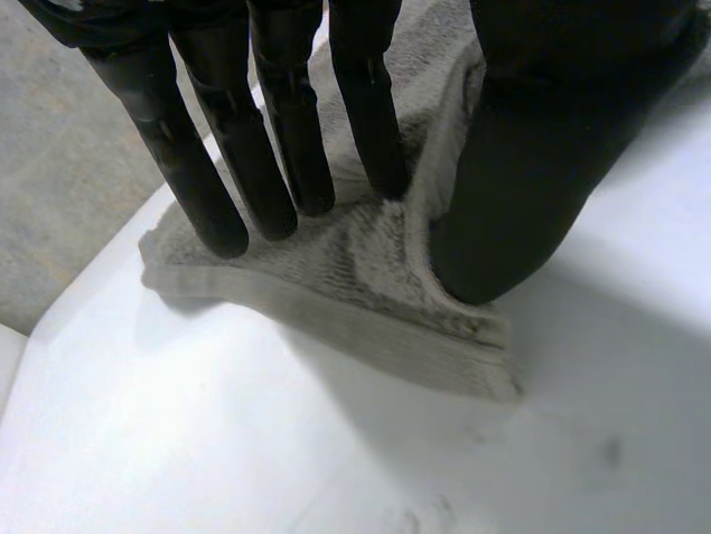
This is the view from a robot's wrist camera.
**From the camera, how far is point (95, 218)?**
56 centimeters.

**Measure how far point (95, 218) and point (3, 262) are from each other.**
11 centimeters.

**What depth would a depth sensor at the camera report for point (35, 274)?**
55 centimeters.

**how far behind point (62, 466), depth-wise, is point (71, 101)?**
25 centimeters.

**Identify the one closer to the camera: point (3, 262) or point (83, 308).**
Point (83, 308).

